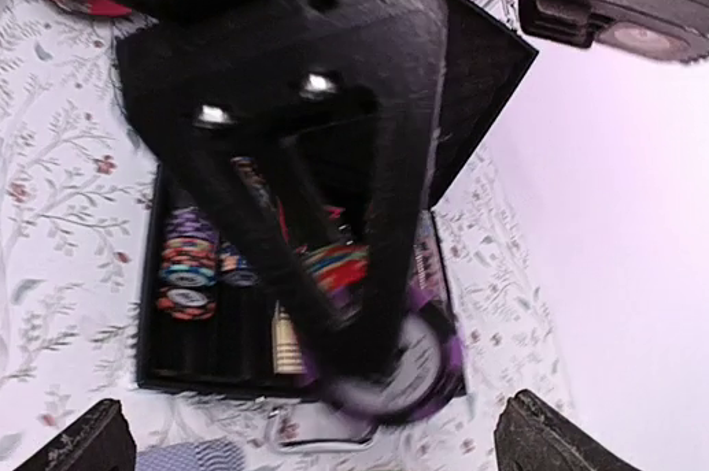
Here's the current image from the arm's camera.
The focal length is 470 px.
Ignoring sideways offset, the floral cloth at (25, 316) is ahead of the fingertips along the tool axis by 141 mm.
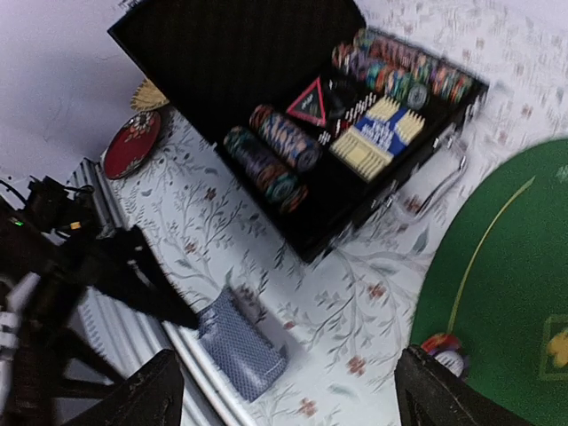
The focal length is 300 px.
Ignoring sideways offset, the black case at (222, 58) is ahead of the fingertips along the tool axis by 324 mm.
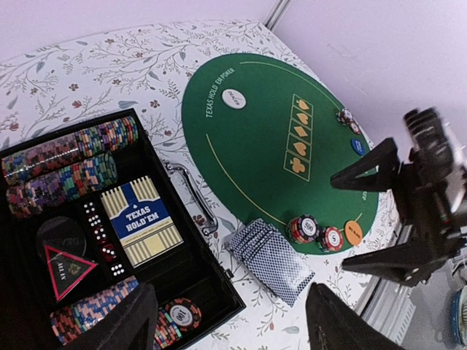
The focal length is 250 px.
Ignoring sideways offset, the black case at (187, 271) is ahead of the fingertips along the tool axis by 135 mm.
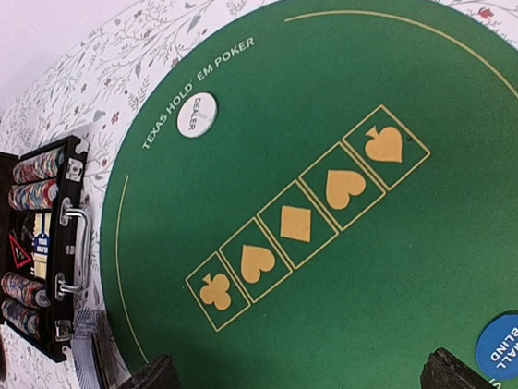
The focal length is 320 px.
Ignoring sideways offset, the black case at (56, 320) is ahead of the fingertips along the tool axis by 151 mm.
